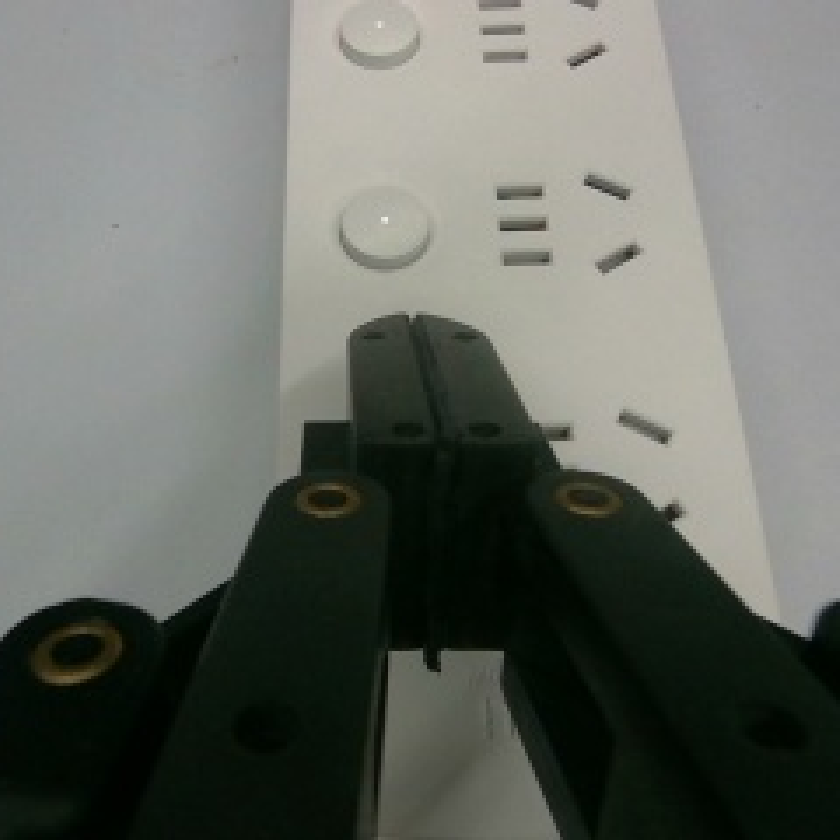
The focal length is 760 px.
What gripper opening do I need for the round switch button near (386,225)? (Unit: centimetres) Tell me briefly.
It's about 1.5 cm across.

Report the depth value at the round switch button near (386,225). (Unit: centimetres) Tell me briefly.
I'd say 12.8 cm.

